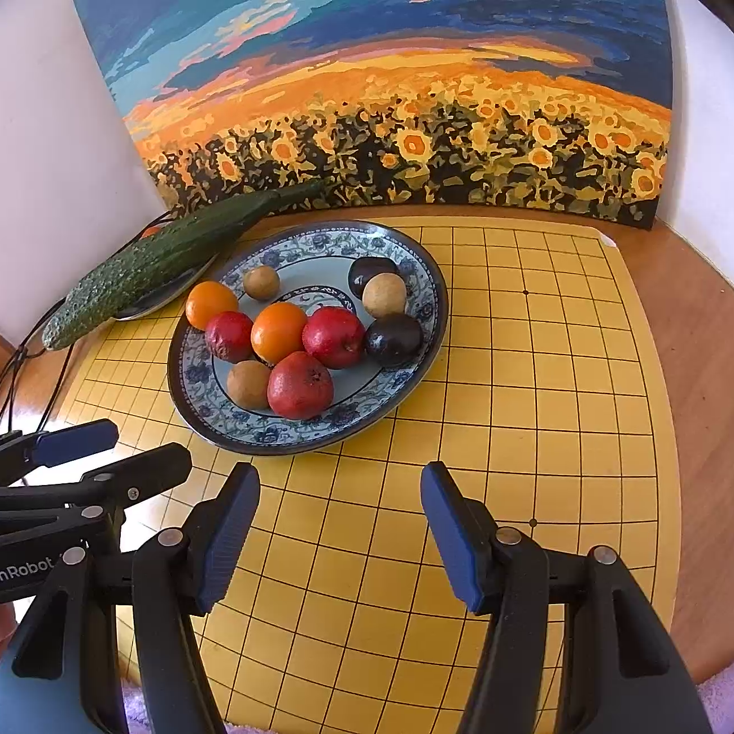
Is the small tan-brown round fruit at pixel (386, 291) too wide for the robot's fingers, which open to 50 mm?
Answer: No.
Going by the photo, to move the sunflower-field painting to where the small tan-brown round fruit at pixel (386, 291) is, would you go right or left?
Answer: Left.
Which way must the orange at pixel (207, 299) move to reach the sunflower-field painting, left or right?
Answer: Right.
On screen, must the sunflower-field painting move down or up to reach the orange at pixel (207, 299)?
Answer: Down.
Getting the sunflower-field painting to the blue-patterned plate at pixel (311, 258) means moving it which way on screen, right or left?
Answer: Left.
